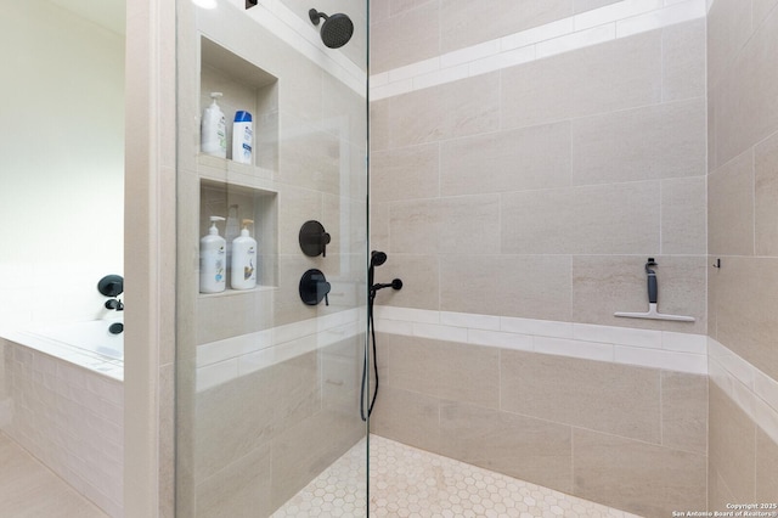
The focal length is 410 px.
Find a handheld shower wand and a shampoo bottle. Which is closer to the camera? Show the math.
Handheld shower wand: at (372, 327), depth ≈ 206.4 cm
Shampoo bottle: at (213, 260), depth ≈ 118.4 cm
Compare the depths: 118.4 < 206.4
Closer: shampoo bottle
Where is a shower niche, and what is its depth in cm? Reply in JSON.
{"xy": [236, 176], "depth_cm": 121.8}
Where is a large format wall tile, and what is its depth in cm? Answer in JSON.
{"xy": [582, 393], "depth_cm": 161.6}
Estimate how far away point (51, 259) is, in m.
2.25
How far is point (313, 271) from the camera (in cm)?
127.3
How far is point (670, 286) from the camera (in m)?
1.49
